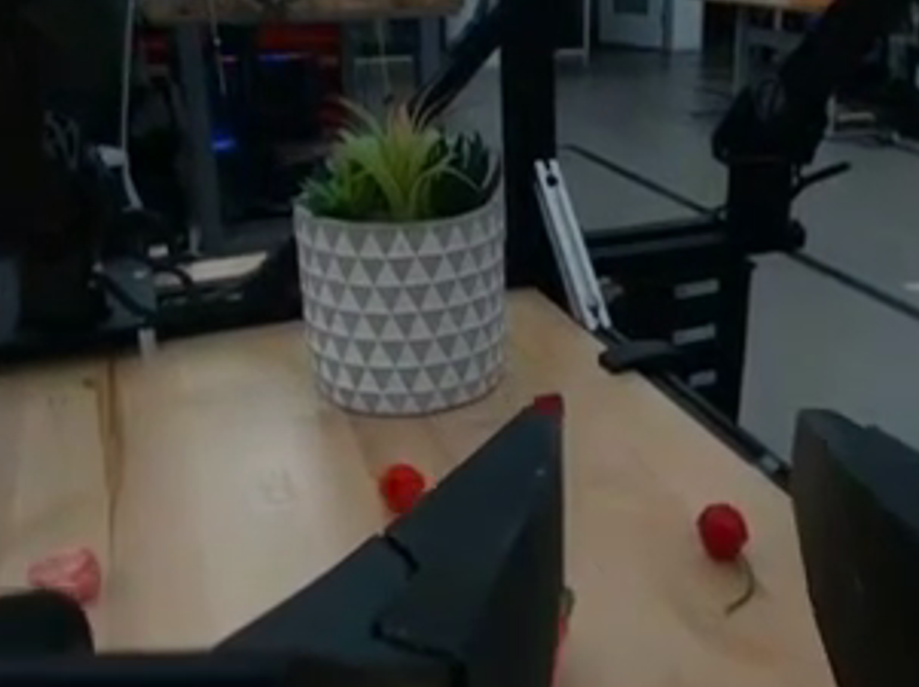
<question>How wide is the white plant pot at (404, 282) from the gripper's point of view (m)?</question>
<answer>0.127 meters</answer>
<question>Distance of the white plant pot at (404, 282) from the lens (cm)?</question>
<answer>59.4 centimeters</answer>
